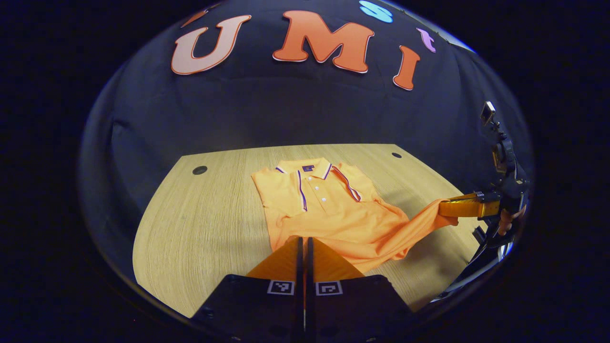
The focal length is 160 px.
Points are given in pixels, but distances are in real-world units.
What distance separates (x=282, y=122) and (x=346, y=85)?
30.8 cm

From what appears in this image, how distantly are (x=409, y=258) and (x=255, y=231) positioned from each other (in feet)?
1.05

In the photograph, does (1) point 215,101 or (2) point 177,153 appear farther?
(2) point 177,153

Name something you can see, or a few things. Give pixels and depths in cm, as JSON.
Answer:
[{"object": "orange polo shirt", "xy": [329, 209], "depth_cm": 33.2}, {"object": "wooden table", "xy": [200, 228], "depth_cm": 25.3}]

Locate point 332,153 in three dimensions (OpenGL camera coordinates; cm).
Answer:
(11.4, 10.1, -60.8)

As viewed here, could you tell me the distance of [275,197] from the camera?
0.35 metres

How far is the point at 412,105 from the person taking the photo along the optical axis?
1.901 feet

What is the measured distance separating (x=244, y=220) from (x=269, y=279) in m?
0.26

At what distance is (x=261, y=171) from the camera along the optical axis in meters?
0.44

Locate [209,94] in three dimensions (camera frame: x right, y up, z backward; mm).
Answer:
(-331, 321, -384)

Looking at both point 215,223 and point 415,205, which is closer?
point 215,223

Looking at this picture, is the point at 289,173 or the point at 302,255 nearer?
the point at 302,255

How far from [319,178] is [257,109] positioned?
0.36 meters

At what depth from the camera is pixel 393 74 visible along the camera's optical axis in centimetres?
43.4

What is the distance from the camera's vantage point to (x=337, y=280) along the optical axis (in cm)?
7.1

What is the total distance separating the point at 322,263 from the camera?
0.310 feet

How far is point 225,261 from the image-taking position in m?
0.20

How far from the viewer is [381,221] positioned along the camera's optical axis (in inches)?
11.57
